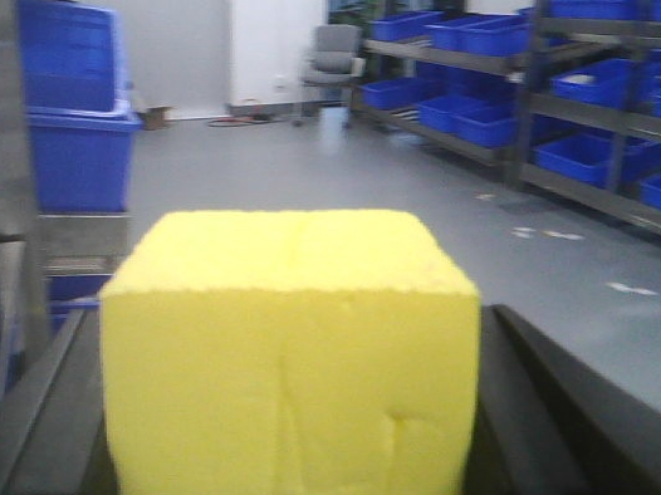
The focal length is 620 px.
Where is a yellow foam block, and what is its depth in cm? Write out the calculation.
Position in the image: (288, 364)
Opposite edges: (102, 356), (478, 356)
Size in the image = 478 - 102 = 376 px
Actual size ~ 4.8 cm
Distance = focal length * actual size / size in the image = 620 * 4.8 / 376 = 7.9 cm
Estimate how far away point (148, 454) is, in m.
0.08
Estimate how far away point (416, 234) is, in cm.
9.4
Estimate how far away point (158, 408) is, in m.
0.08
